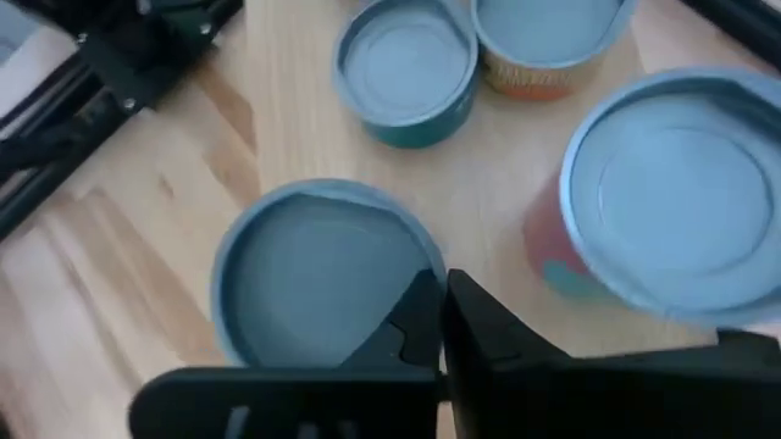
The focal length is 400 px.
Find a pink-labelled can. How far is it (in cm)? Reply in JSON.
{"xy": [665, 207], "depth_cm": 9.4}
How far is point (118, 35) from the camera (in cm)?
35.2
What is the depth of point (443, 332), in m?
0.09
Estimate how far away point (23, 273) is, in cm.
41.1
